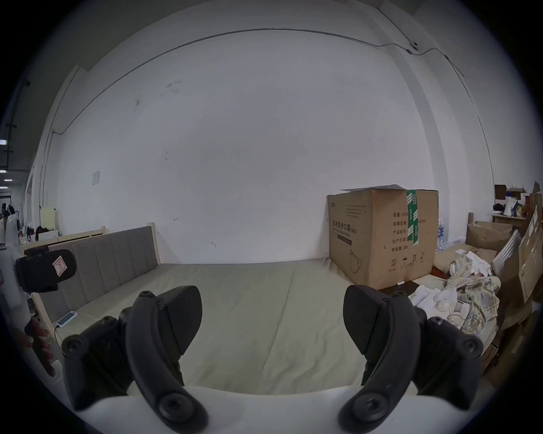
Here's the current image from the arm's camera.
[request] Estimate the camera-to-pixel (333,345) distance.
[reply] 37.0 cm.
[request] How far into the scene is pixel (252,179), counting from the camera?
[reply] 119.4 cm.
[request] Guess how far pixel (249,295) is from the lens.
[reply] 73.9 cm.
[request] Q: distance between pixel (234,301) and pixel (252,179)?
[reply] 85.3 cm.
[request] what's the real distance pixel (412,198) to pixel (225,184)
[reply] 122.6 cm.
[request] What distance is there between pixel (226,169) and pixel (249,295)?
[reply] 92.1 cm.
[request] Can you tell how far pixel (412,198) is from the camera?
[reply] 59.2 cm.
